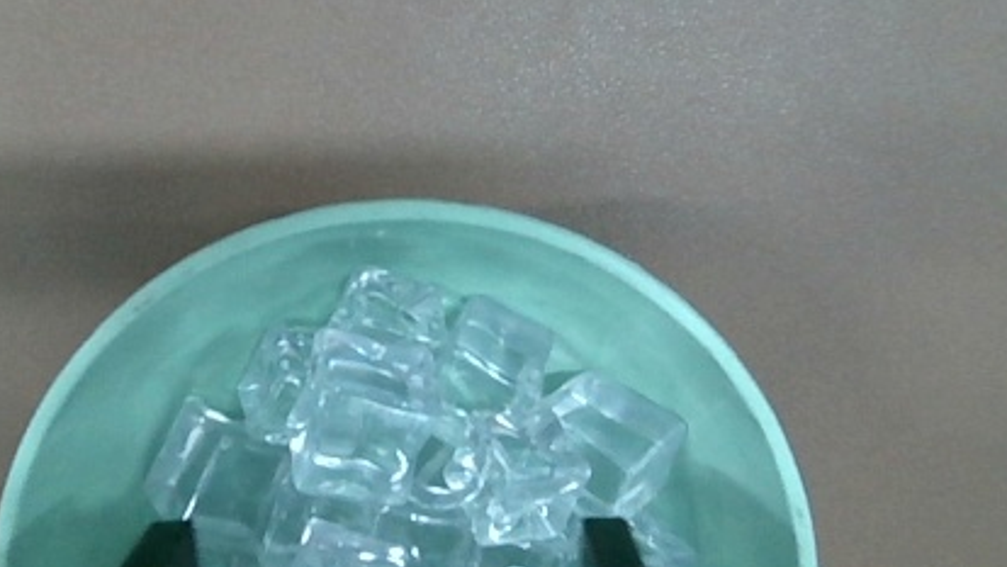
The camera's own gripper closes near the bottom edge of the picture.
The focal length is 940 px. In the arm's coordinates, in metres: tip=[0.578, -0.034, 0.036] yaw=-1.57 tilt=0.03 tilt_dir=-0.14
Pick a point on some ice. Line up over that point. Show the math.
Ice: at (621, 431)
Spot straight below the gripper: (392, 522)
Error right in the picture ≈ 0.043 m
Error up in the picture ≈ 0.017 m
Picture right, in the arm's axes = (cos(yaw), sin(yaw)) = (cos(-1.57), sin(-1.57)) = (0.001, -1.000)
Picture up, in the arm's axes = (-sin(yaw), cos(yaw)) = (1.000, 0.001)
Move = error right × picture right + error up × picture up = 0.043 × (0.001, -1.000) + 0.017 × (1.000, 0.001) = (0.017, -0.043) m
Goal = tip + move = (0.578, -0.034) + (0.017, -0.043) = (0.595, -0.077) m
Length of the move = √(0.017² + (-0.043)²) = 0.046 m
Already lined up (within 0.02 m)? 0.046 ≥ 0.02, so no
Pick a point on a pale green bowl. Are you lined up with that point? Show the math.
Pale green bowl: at (74, 512)
Spot straight below the gripper: (392, 522)
Error right in the picture ≈ -0.056 m
Error up in the picture ≈ 0.008 m
Picture right, in the arm's axes = (cos(yaw), sin(yaw)) = (cos(-1.57), sin(-1.57)) = (0.001, -1.000)
Picture up, in the arm's axes = (-sin(yaw), cos(yaw)) = (1.000, 0.001)
Move = error right × picture right + error up × picture up = -0.056 × (0.001, -1.000) + 0.008 × (1.000, 0.001) = (0.008, 0.056) m
Goal = tip + move = (0.578, -0.034) + (0.008, 0.056) = (0.586, 0.022) m
Length of the move = √(0.008² + 0.056²) = 0.057 m
Lined up (within 0.02 m)? 0.057 ≥ 0.02, so no
